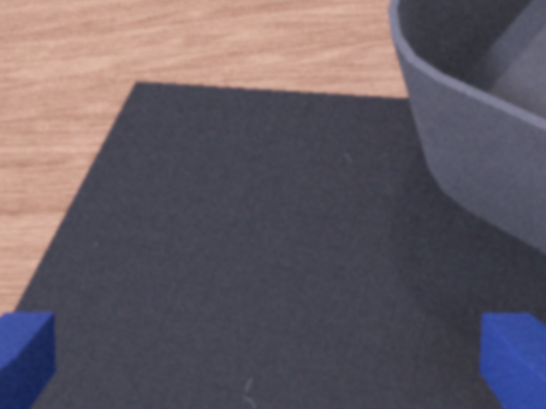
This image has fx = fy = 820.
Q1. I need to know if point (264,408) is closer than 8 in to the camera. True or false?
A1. false

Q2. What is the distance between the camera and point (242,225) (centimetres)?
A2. 35.0 cm

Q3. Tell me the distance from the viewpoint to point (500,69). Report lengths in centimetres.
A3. 34.9 cm

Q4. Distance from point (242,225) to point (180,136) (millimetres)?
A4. 65 mm

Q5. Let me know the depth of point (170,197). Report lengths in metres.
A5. 0.372 m

